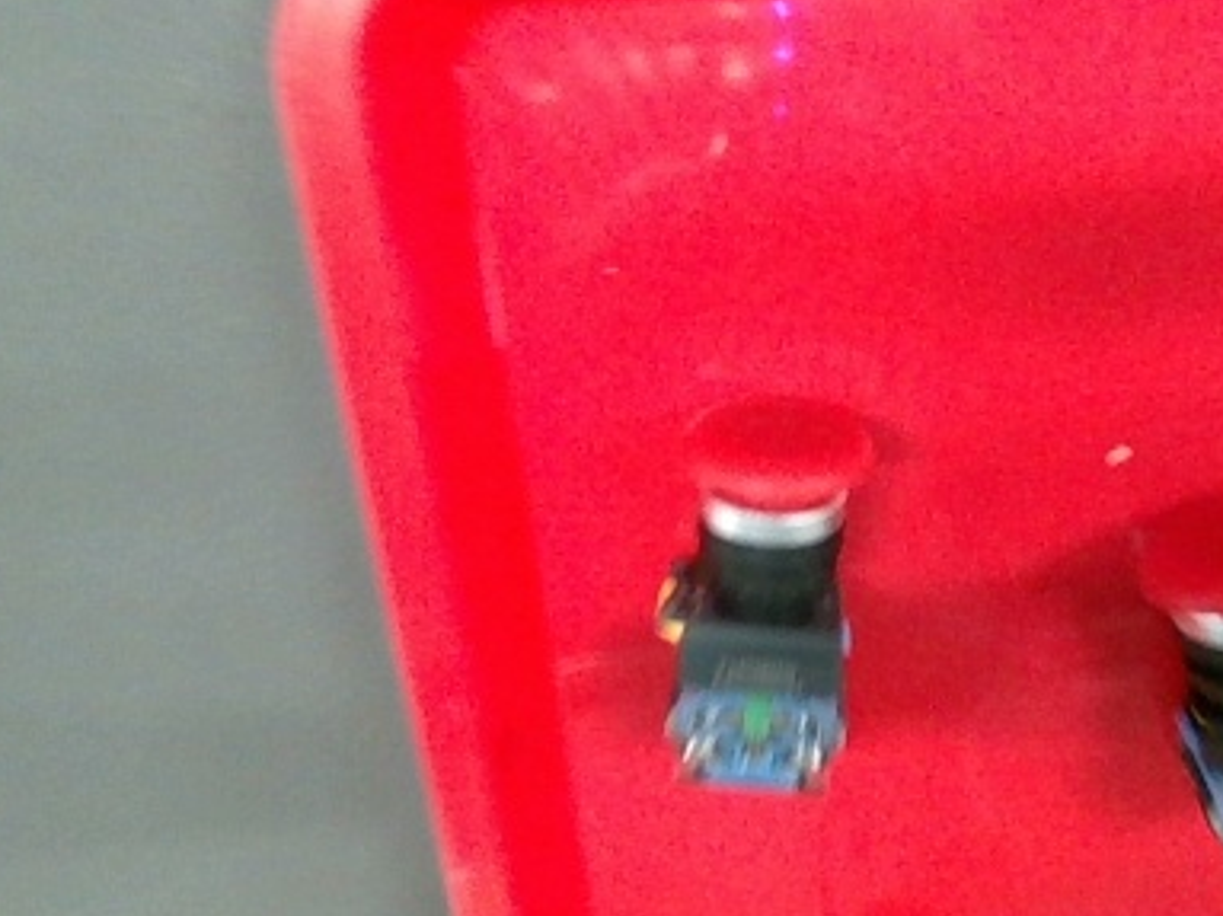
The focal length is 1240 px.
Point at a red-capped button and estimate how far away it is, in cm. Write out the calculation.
Location: (767, 451)
Endpoints: (691, 454), (873, 454)
Apparent size = 873 - 691 = 182 px
True size ≈ 3.6 cm
Distance = focal length · true size / apparent size = 1240 · 3.6 / 182 = 24.5 cm
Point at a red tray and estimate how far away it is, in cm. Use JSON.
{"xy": [1157, 142], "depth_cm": 22.6}
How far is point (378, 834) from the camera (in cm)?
30.2
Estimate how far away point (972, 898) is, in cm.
29.9
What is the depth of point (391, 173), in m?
0.221
